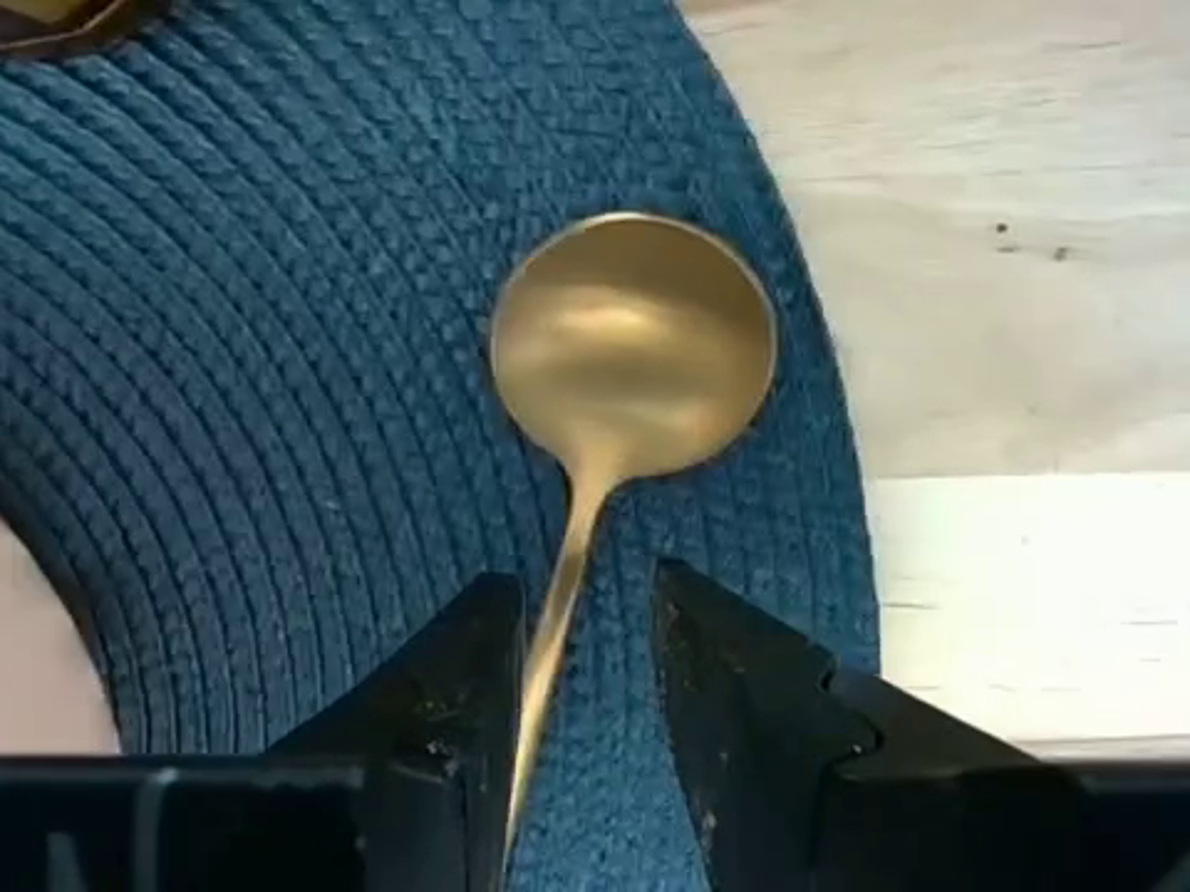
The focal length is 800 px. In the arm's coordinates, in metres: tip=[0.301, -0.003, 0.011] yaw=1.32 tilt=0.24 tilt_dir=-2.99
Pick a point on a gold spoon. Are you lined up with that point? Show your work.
Gold spoon: pixel (613, 395)
Where the gripper would land: (598, 549)
Gap right in the image ≈ 0.002 m
Gap up in the image ≈ 0.025 m
Image right, in the arm's axes = (cos(yaw), sin(yaw)) = (cos(1.32), sin(1.32)) = (0.248, 0.969)
Image up, in the arm's axes = (-sin(yaw), cos(yaw)) = (-0.969, 0.248)
Move = gap right * image right + gap up * image up = 0.002 * (0.248, 0.969) + 0.025 * (-0.969, 0.248) = (-0.024, 0.008) m
New position = tip + move = (0.301, -0.003) + (-0.024, 0.008) = (0.277, 0.005) m
Distance to move = sqrt((-0.024)^2 + 0.008^2) = 0.025 m
Lined up (within 0.02 m)? 0.025 >= 0.02, so no
